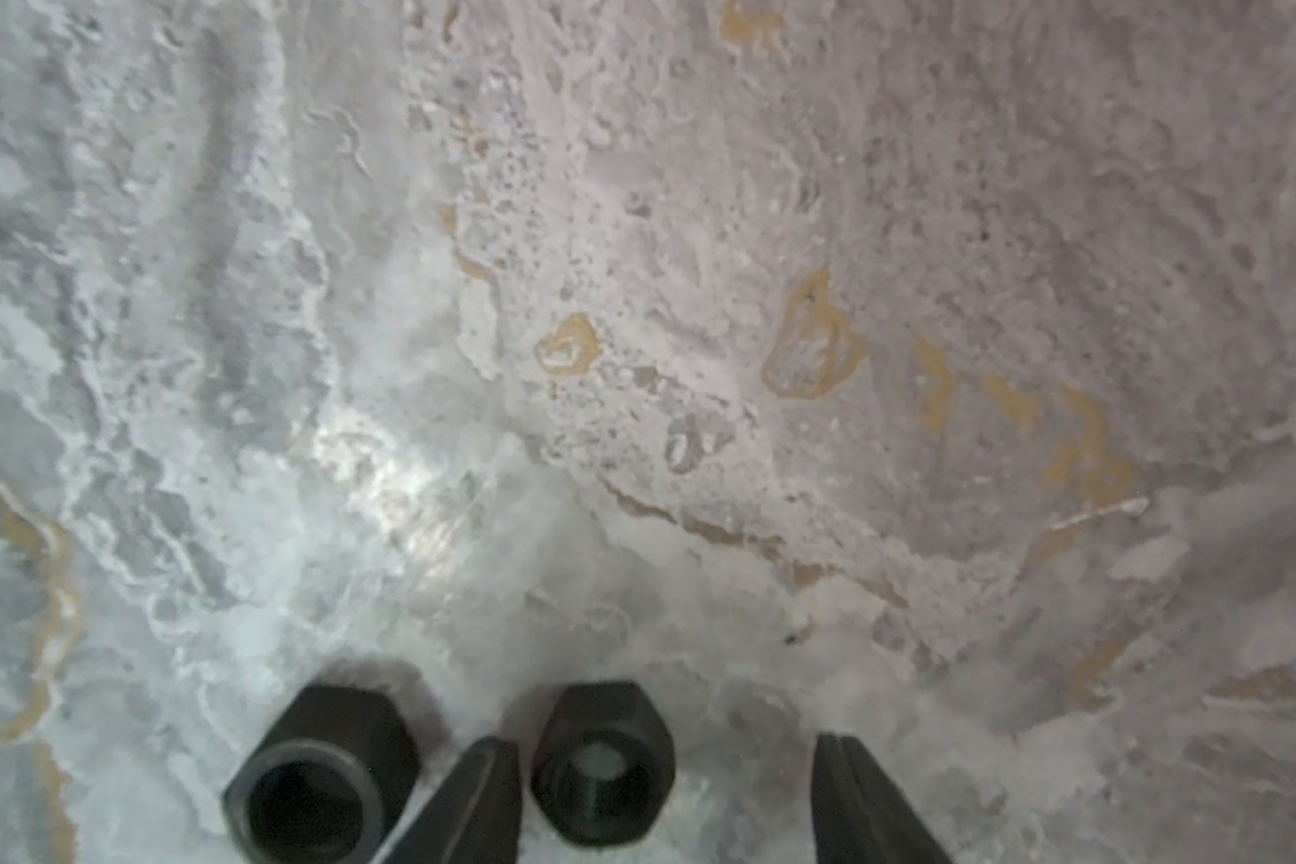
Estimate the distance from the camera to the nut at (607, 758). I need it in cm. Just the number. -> 9.3
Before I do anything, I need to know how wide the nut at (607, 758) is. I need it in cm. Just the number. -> 1.9
